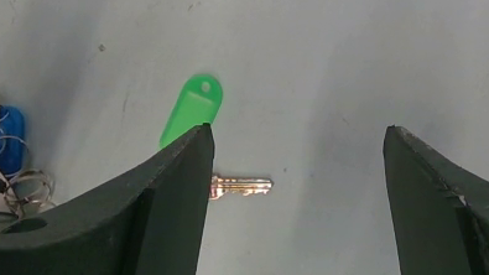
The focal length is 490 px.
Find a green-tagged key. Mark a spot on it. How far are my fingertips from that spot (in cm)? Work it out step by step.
Where the fingertips would meet: pixel (297, 137), depth ≈ 14.9 cm
Green-tagged key: pixel (198, 103), depth ≈ 25.1 cm
Forward = object depth - fingertip depth = 25.1 - 14.9 = 10.2 cm
Right of the fingertips ≈ -5.2 cm
Down from the fingertips ≈ -0.6 cm
Total distance = sqrt(forward^2 + right^2 + down^2) = sqrt(10.2^2 + (-5.2)^2 + (-0.6)^2) = 11.5 cm
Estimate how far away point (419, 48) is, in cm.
23.3
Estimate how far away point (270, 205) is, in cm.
23.7
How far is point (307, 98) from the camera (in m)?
0.241
